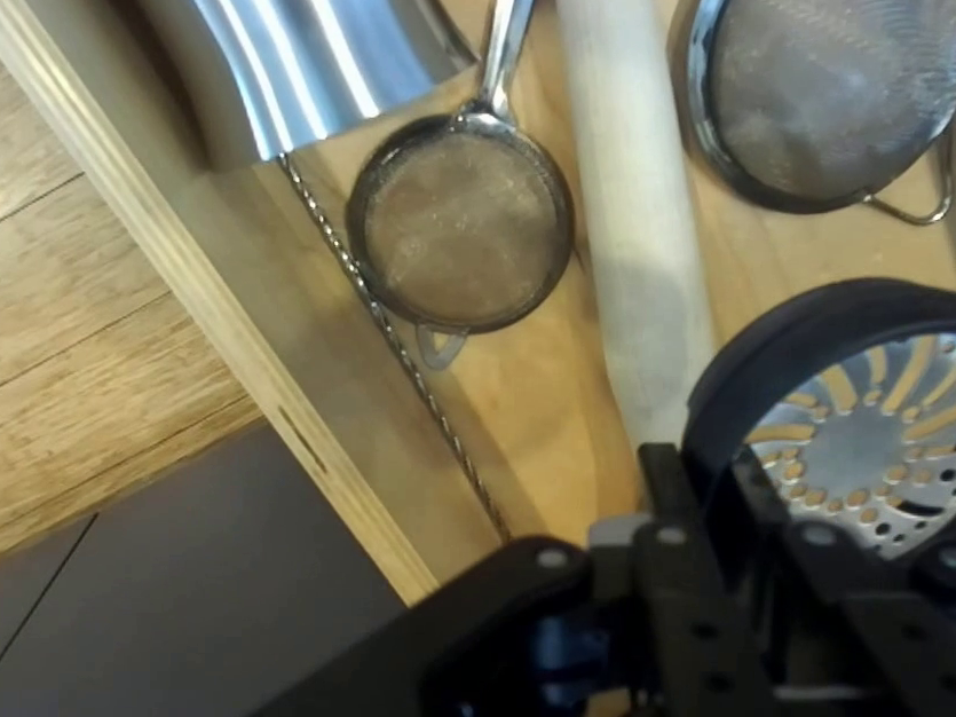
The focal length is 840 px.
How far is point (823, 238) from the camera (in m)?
0.312
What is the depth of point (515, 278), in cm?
29.7
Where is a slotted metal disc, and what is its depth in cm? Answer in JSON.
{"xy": [872, 443], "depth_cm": 17.9}
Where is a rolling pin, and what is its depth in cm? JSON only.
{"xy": [654, 312], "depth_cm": 27.3}
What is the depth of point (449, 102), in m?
0.275
